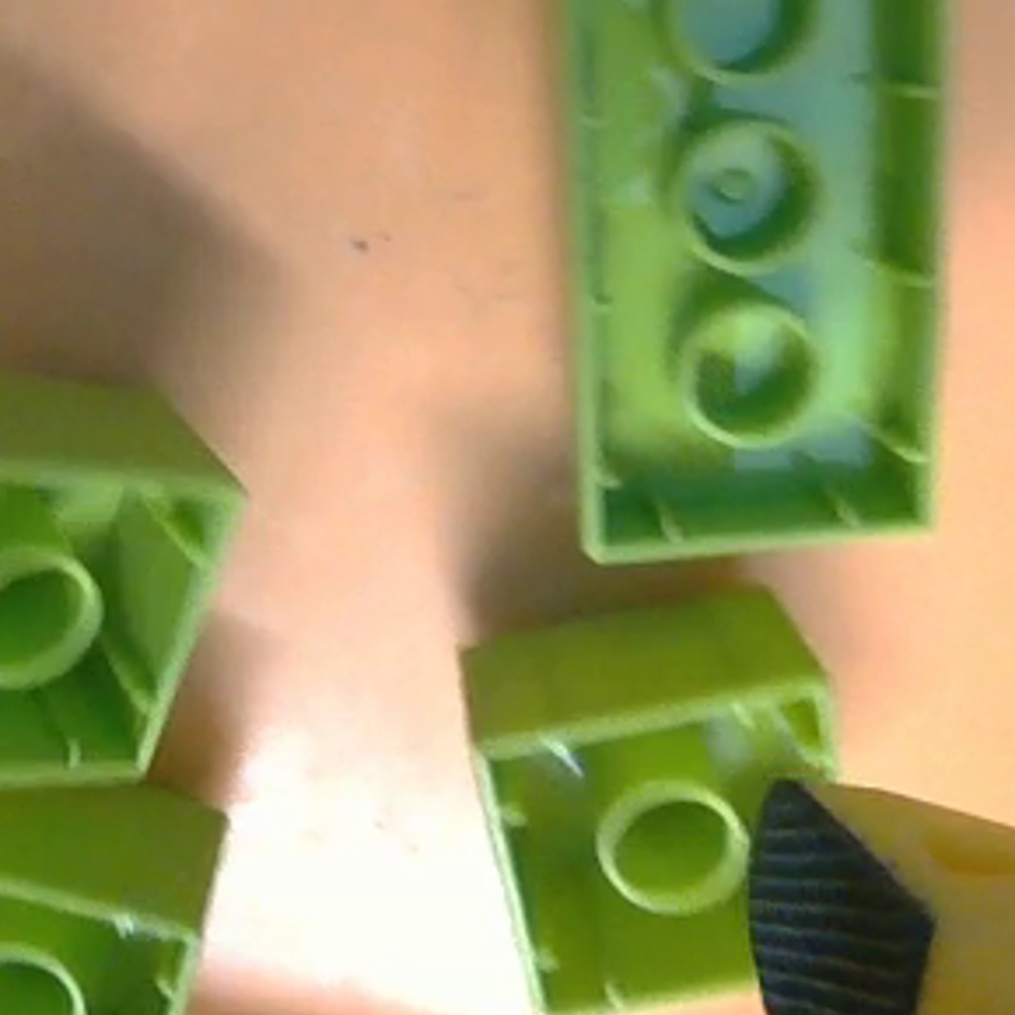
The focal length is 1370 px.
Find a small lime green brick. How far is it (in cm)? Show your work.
Position in the image: (631, 736)
Edges: (629, 615), (706, 992)
Size in pixels = sqrt((706 - 629)^2 + (992 - 615)^2) = 385 px
True size ≈ 3.5 cm
Distance from the camera = focal length * true size / size in pixels = 1370 * 3.5 / 385 = 12.5 cm
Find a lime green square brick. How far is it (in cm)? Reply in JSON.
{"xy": [61, 922], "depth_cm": 13.2}
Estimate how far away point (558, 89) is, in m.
0.128
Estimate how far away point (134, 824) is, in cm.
14.0
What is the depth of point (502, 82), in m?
0.128
